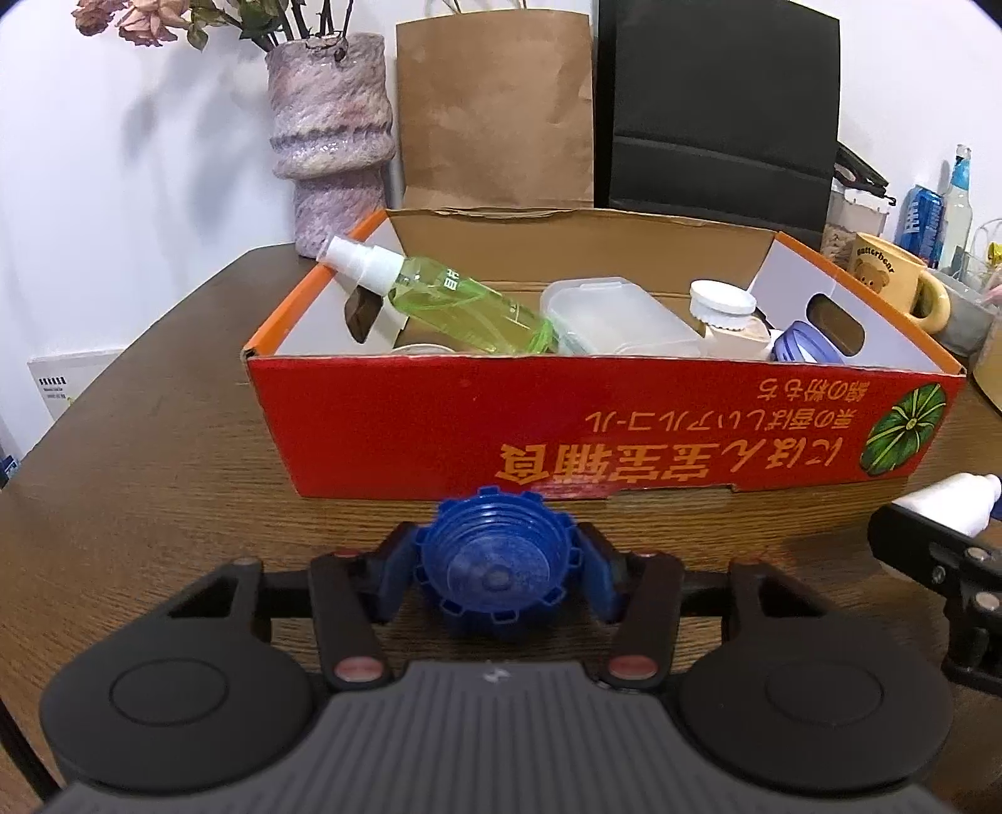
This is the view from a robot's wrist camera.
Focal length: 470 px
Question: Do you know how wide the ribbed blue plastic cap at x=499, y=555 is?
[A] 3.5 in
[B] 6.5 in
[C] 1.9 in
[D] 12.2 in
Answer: [C] 1.9 in

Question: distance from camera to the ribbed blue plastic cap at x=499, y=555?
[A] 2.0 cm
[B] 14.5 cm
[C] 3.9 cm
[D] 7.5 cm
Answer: [B] 14.5 cm

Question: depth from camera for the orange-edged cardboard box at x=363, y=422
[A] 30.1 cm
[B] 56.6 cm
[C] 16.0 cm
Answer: [C] 16.0 cm

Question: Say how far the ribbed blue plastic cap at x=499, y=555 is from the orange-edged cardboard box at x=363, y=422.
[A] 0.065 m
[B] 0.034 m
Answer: [A] 0.065 m

